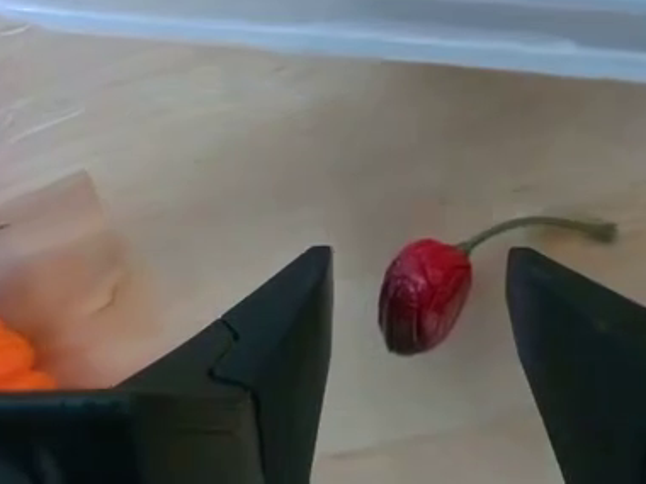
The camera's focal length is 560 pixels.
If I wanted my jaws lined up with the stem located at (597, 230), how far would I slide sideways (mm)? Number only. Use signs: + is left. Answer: -34
